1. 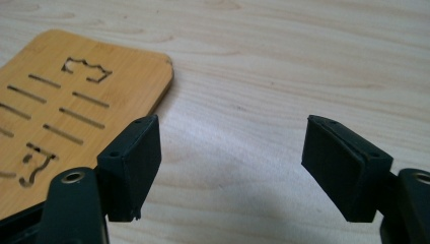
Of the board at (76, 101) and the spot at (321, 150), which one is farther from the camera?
The board at (76, 101).
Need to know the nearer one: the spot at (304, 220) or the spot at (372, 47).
Pretty sure it's the spot at (304, 220).
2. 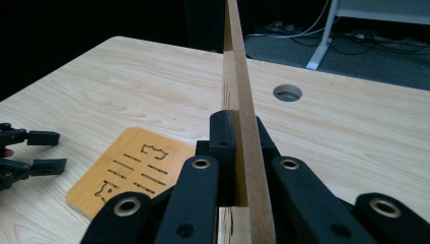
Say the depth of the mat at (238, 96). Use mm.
86mm.
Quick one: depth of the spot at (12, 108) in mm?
Roughly 458mm.
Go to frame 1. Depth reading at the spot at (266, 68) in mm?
181mm.
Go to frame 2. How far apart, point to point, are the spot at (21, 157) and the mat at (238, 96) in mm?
I'd say 428mm.
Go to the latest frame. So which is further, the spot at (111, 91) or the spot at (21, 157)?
The spot at (111, 91) is the more distant one.
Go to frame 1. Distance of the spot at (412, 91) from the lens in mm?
It's roughly 162mm from the lens.
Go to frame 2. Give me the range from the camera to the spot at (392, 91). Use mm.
That's 362mm.
